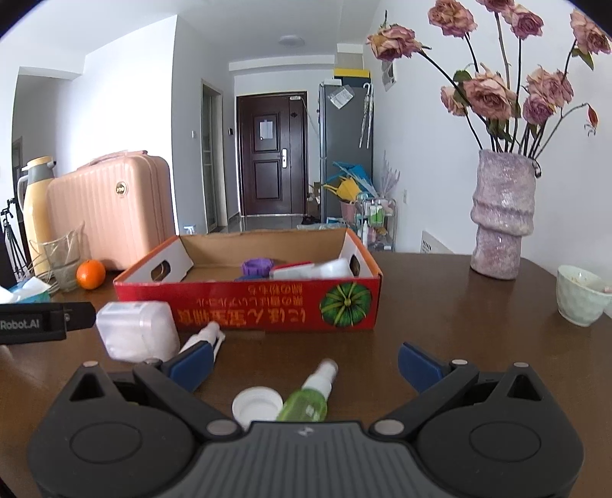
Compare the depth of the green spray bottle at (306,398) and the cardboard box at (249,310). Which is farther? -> the cardboard box
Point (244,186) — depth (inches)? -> 179.5 inches
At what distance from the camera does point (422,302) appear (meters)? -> 0.394 meters
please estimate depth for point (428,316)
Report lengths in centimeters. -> 35.3 centimeters
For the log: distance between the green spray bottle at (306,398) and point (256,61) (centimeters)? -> 480.6 centimeters
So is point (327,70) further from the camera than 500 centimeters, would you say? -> no
